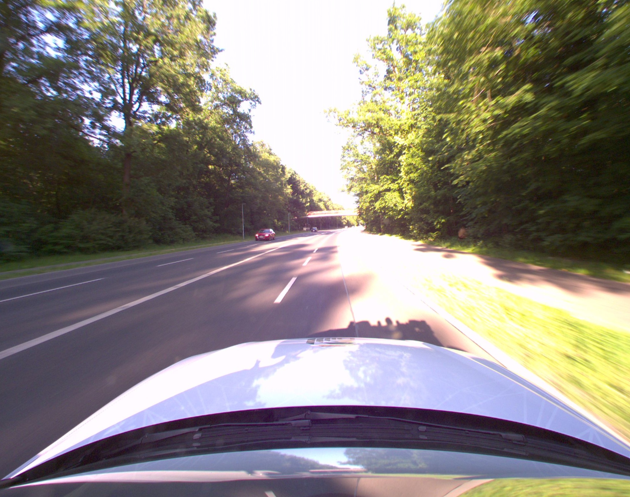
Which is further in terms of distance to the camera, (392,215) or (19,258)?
(392,215)

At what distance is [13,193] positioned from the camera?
18.4 m

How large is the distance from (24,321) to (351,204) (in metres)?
73.9

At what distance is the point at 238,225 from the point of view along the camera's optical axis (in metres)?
46.0

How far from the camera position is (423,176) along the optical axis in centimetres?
2029

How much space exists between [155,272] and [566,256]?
14426 mm

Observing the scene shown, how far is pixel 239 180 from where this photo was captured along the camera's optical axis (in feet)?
152

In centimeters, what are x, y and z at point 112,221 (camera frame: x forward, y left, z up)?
(2133, 1416, 195)

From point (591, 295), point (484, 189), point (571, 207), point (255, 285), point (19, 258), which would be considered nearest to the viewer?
point (591, 295)

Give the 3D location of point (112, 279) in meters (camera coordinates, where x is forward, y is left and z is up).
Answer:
(9.37, 6.12, -0.90)

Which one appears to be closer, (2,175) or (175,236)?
(2,175)

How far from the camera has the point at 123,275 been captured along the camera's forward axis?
998cm

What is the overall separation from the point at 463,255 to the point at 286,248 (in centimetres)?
1172

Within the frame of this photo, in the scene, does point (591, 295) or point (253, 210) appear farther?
point (253, 210)

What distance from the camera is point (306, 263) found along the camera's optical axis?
41.4ft

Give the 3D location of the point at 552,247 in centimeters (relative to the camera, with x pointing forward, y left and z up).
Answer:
(997, -821, 4)

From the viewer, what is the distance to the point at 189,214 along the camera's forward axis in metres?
34.0

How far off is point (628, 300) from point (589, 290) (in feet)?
3.01

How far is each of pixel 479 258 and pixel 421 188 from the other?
936 cm

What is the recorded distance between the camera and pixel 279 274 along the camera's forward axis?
967 cm

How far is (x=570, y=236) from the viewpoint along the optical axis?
31.9 ft

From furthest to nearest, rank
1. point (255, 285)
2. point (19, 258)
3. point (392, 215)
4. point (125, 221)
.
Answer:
point (392, 215) > point (125, 221) > point (19, 258) > point (255, 285)

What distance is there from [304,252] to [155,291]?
1125 centimetres
